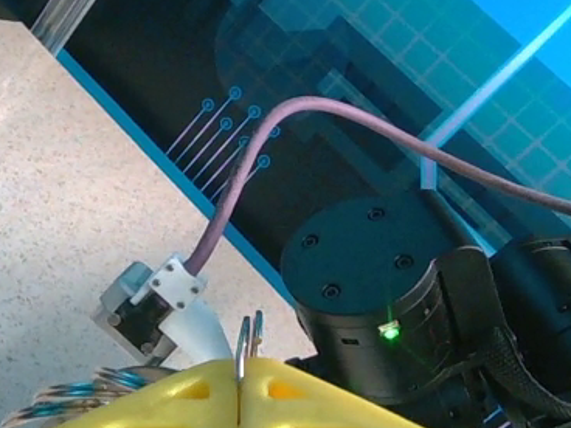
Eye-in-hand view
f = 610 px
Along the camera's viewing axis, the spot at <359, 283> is 21.3 cm out.
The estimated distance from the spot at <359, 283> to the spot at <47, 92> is 62.3 cm.
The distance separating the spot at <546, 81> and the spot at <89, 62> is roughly 61.0 cm.
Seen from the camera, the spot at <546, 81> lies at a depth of 69.6 cm.
